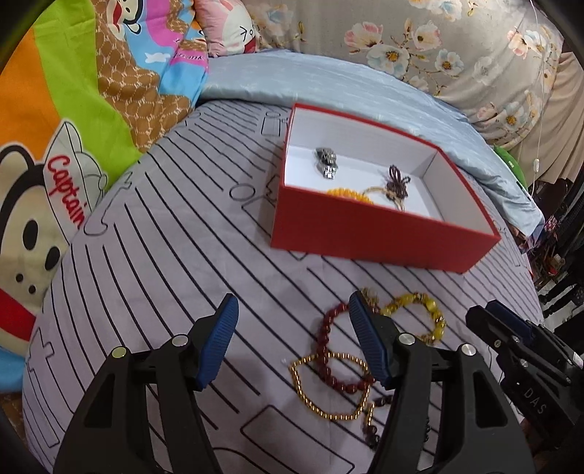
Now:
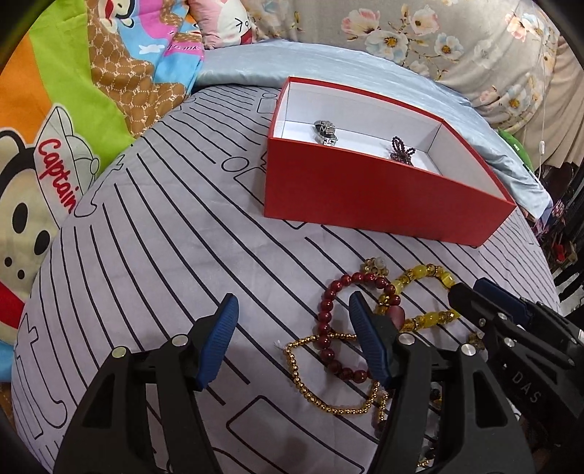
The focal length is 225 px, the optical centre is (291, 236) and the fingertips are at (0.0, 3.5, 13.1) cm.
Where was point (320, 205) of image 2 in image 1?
[321, 238]
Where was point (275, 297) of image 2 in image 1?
[280, 321]
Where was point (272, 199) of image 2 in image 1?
[278, 233]
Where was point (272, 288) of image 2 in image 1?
[278, 314]
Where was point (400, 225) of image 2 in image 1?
[392, 257]
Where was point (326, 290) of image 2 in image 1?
[325, 316]
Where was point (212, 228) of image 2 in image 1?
[223, 257]
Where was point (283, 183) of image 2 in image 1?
[289, 219]
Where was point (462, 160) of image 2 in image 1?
[454, 189]
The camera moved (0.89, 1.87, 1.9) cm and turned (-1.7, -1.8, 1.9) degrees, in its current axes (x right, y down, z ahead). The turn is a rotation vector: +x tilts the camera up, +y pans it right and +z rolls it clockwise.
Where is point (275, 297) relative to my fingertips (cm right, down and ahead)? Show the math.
In image 1: (280, 321)
Lens distortion: too large to triangulate
Estimated depth ≈ 13.0 cm
Right of the camera = (x − centre x) × depth / focal length = (275 − 291) × 13.0 / 225 = -0.9 cm
Down from the camera = (y − centre y) × depth / focal length = (297 − 236) × 13.0 / 225 = 3.5 cm
Offset = (right, down, depth) − fingertips = (-0.9, 3.5, 13.0) − (0.0, 3.5, 13.1) = (-0.9, 0.0, -0.1) cm
If I closed now, would that point be between the fingertips? yes
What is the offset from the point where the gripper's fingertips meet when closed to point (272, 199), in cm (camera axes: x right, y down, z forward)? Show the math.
In image 1: (278, 233)
Lens distortion: small
Without the rotation = (278, 233) rotated by (1.7, 1.8, -1.9) degrees = (285, 227)
Disparity in y = 227 − 199 = 28 px
Pixels from centre = 227 − 236 = -9 px
Depth = (focal length × move down − pixels from centre × move ahead) / disparity = (225 × 1.87 − (-9) × 1.9) / 28 = (420.75 − (-17.1)) / 28 = 437.85 / 28 = 15.6 cm
Right of the camera = (x − centre x) × depth / focal length = (272 − 291) × 15.6 / 225 = -1.3 cm
Down from the camera = (y − centre y) × depth / focal length = (199 − 236) × 15.6 / 225 = -2.6 cm
Offset = (right, down, depth) − fingertips = (-1.3, -2.6, 15.6) − (0.0, 3.5, 13.1) = (-1.3, -6.1, 2.5) cm
If I closed now, would that point be between the fingertips? no
